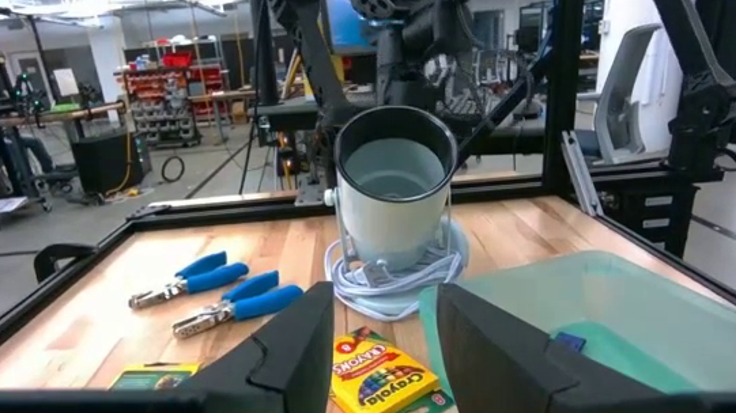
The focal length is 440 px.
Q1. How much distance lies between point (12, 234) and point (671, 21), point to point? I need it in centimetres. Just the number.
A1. 357.4

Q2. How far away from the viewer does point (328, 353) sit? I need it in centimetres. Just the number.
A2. 9.2

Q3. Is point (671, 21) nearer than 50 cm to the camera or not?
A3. No

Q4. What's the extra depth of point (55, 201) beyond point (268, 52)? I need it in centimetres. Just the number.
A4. 240.2

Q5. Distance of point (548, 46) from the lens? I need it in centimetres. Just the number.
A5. 71.0

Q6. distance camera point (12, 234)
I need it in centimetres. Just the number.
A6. 280.6

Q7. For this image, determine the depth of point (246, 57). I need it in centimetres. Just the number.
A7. 437.5

